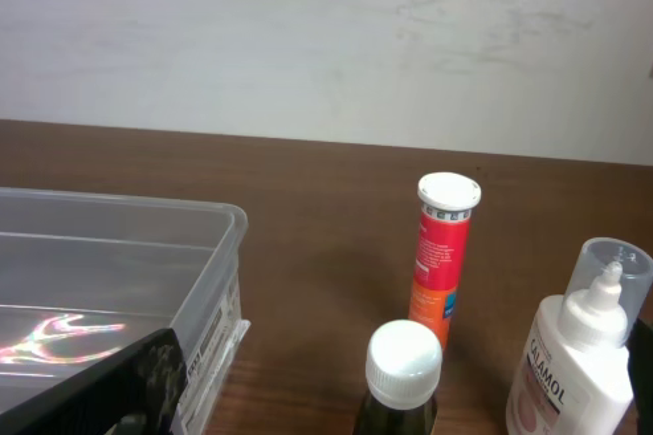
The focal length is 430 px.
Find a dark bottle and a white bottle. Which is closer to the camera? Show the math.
Dark bottle: at (405, 349), depth: about 16.4 cm
White bottle: at (570, 393), depth: about 18.9 cm
Comparison: 16.4 < 18.9
Answer: dark bottle
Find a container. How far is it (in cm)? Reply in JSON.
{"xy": [98, 268], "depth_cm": 29.2}
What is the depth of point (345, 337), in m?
0.309
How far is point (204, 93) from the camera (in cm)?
59.9
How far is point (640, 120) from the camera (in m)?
0.590
